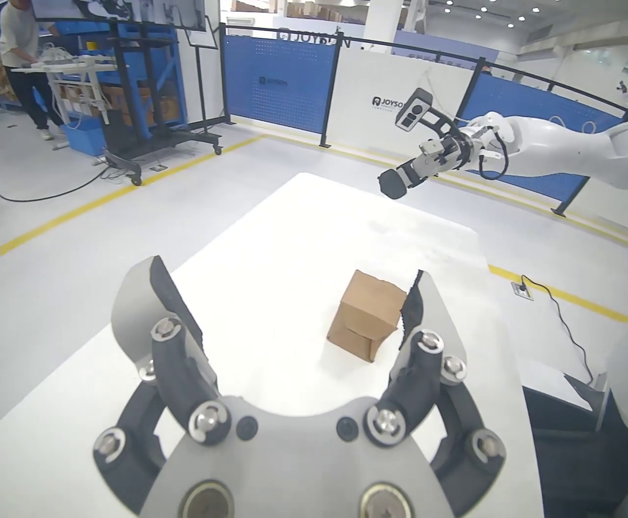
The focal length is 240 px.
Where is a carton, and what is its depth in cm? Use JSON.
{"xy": [367, 313], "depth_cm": 28.9}
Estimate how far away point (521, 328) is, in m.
1.215
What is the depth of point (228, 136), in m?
3.001
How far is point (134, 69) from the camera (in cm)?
187.0
